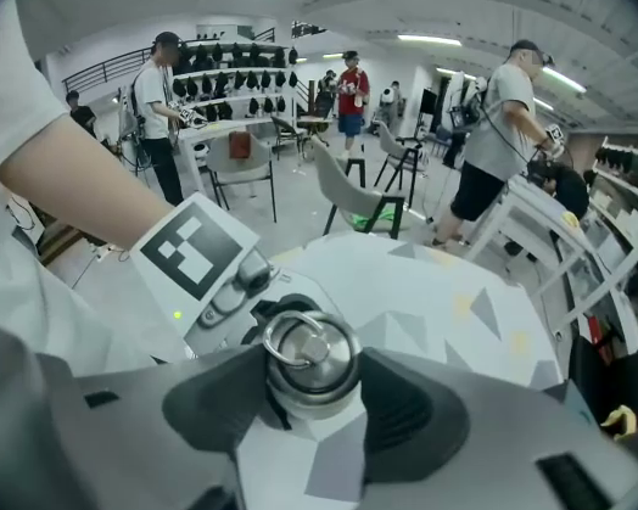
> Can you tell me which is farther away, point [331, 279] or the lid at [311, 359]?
Point [331, 279].
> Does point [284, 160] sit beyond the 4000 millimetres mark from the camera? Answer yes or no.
No.
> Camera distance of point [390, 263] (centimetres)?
About 32.9 centimetres.
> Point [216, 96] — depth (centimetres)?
About 188.0 centimetres.
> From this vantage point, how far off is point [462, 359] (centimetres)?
About 20.4 centimetres.
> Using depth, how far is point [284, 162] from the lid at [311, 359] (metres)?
About 3.100 metres.
